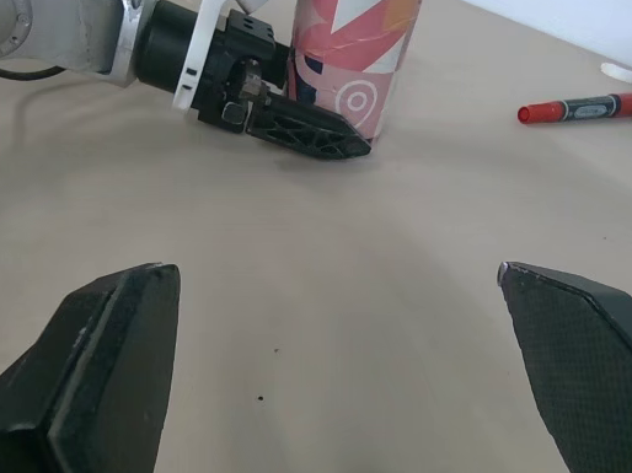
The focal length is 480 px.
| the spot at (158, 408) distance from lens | 81mm |
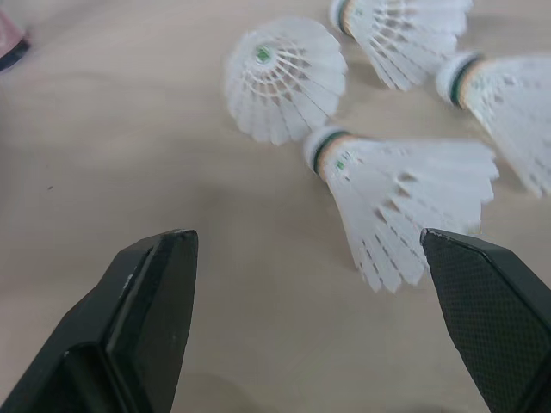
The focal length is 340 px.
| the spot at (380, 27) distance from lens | 215mm |
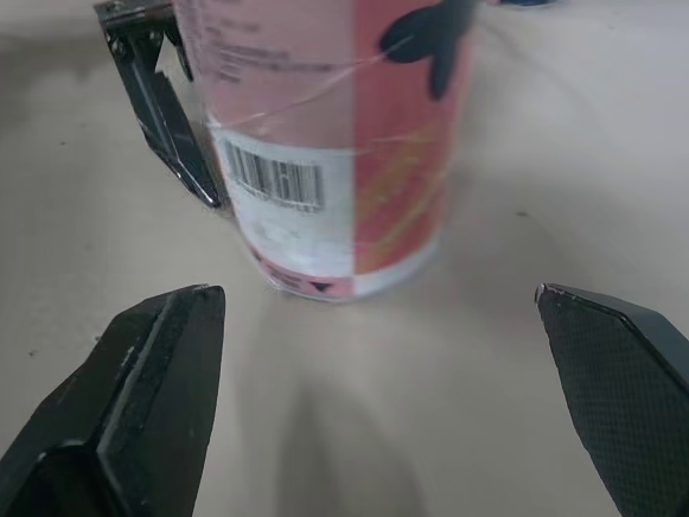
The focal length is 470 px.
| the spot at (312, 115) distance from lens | 91mm |
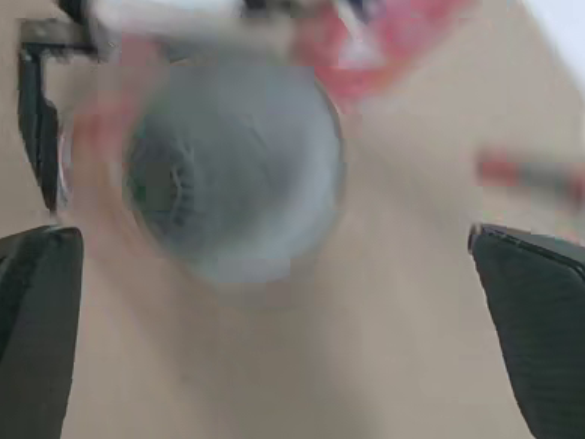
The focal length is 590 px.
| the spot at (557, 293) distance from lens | 85mm |
